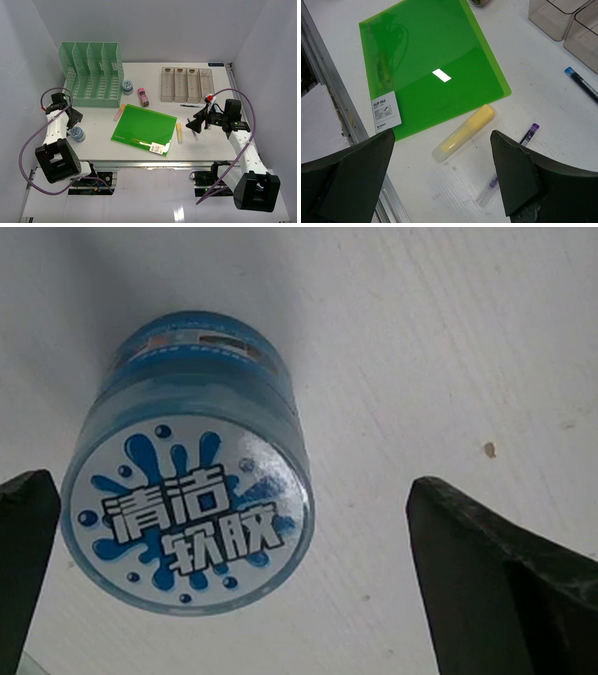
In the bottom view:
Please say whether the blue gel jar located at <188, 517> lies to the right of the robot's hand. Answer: nope
